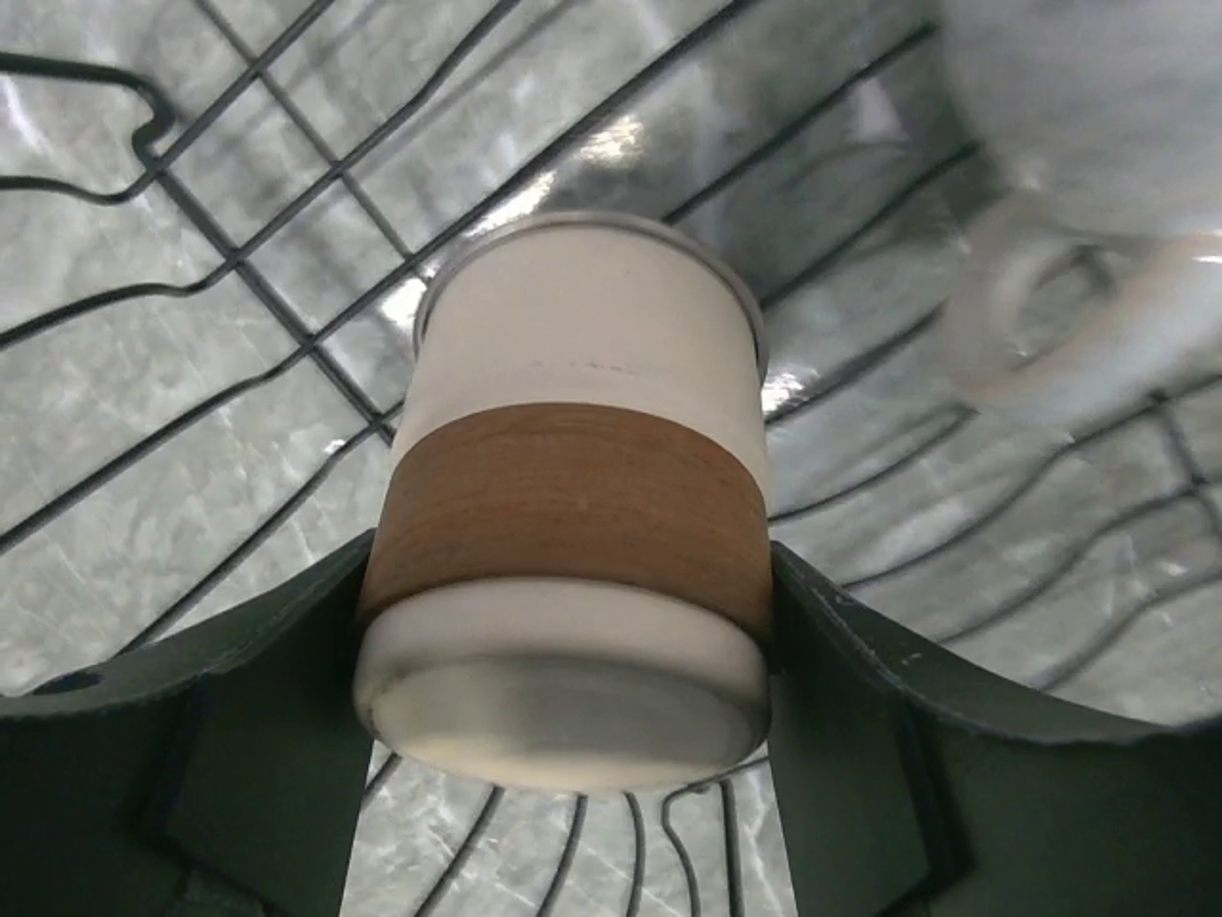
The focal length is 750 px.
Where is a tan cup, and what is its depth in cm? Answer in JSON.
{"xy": [566, 612], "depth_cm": 9.3}
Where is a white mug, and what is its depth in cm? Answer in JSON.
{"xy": [1093, 96], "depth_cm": 9.4}
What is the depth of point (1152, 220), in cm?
10.0
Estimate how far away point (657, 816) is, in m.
0.291
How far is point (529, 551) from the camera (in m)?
0.097
